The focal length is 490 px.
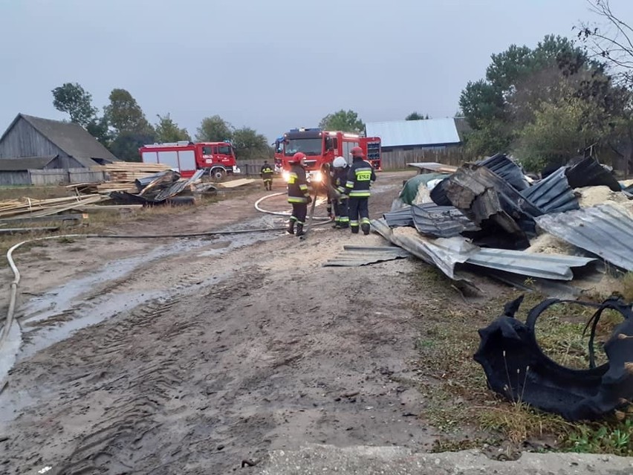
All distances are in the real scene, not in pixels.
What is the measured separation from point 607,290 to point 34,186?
3361 cm

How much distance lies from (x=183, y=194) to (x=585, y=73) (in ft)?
70.4

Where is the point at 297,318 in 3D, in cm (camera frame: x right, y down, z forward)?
(-20, 85, 514)

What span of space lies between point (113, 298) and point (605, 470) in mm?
6435

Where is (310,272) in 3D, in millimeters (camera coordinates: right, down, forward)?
(-89, 492, 6945)

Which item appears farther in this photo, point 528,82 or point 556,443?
point 528,82

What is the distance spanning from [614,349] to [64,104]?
239 feet

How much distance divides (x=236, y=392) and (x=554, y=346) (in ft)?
8.36

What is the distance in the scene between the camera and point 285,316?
5254mm

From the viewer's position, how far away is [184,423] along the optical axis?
3.52m

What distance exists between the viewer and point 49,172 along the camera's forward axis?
119ft

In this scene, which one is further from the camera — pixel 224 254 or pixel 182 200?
pixel 182 200

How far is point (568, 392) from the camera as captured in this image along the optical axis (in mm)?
3016

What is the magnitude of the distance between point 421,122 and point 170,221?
1647 inches

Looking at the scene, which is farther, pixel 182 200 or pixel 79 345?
pixel 182 200

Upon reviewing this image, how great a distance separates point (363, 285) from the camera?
237 inches

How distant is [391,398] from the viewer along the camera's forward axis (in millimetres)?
3324

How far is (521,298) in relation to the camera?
10.6 ft

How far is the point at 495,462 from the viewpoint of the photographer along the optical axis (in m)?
2.52

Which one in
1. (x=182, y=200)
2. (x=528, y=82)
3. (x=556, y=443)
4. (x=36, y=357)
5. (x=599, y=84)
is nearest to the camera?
(x=556, y=443)

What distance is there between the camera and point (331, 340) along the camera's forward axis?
441cm

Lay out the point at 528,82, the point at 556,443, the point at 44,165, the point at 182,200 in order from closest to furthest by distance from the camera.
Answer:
the point at 556,443 < the point at 182,200 < the point at 528,82 < the point at 44,165

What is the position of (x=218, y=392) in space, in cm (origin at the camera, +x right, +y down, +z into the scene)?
(-79, 123, 394)
